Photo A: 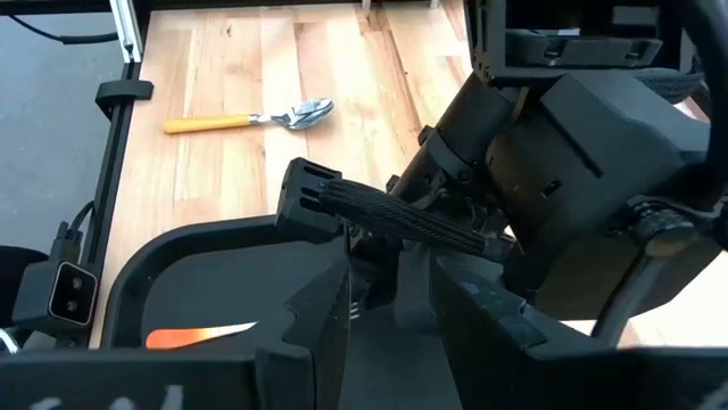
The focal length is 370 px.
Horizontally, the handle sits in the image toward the left.
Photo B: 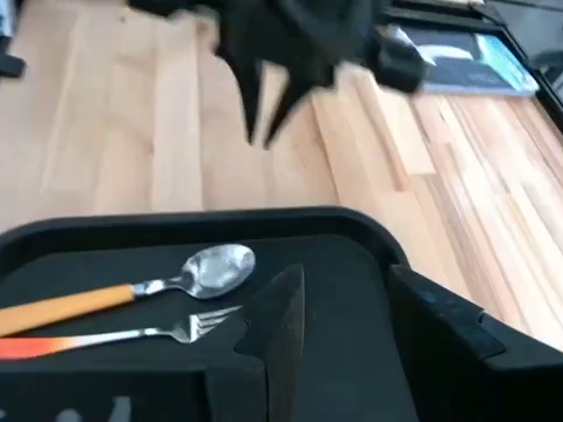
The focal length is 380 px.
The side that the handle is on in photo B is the left.
